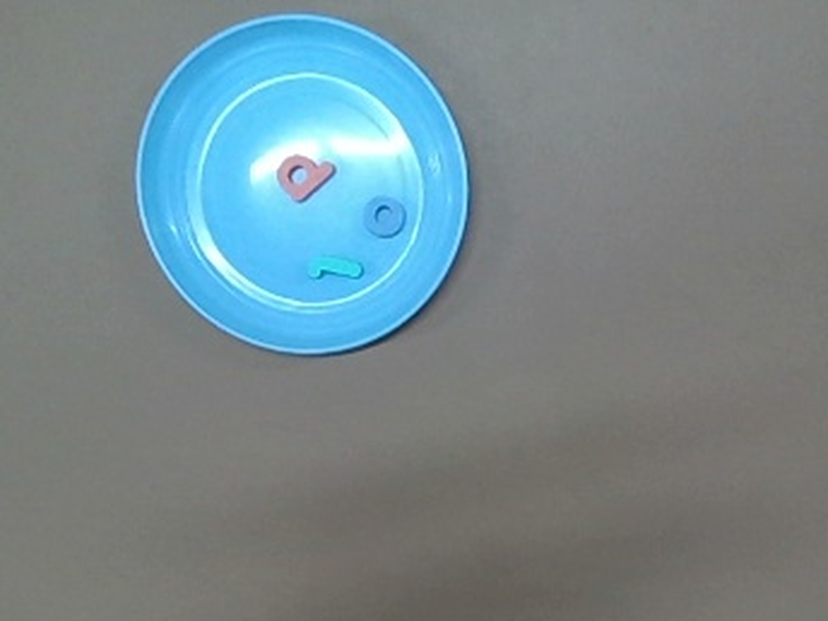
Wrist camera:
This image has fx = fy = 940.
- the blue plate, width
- About 197 millimeters.
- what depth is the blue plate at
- About 572 millimeters.
